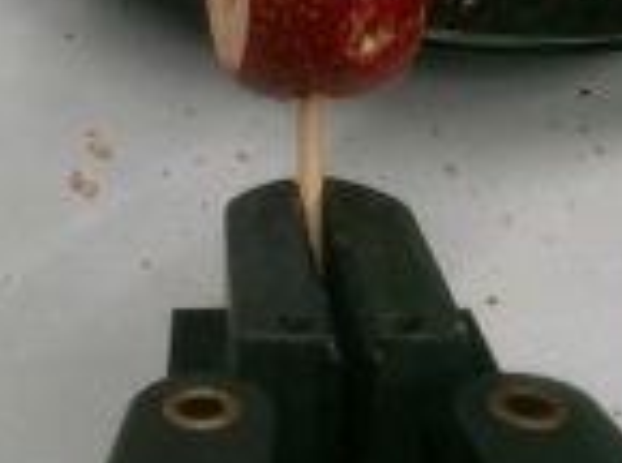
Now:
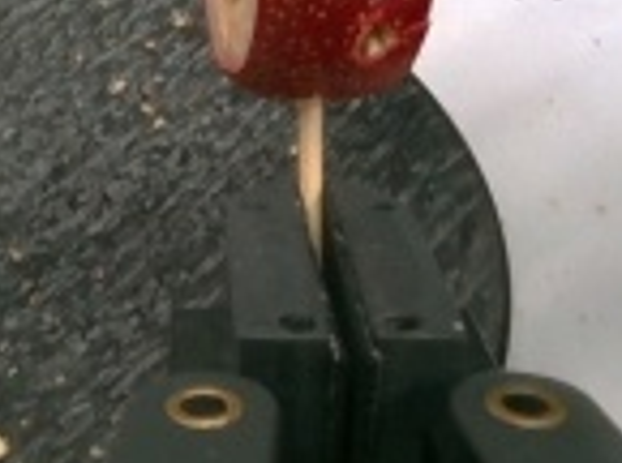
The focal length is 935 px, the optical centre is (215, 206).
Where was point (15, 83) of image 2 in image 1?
out of view
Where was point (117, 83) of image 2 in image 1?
out of view
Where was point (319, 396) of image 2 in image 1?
on the gripper
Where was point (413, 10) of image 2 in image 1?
on the gripper
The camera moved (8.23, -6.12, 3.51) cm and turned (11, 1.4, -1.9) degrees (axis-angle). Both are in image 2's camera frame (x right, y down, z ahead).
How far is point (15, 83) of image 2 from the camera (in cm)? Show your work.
Same point in image 1: out of view, so can't triangulate
Depth by eye ≈ 23.2 cm
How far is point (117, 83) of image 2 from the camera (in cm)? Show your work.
Same point in image 1: out of view, so can't triangulate
Depth by eye ≈ 23.7 cm
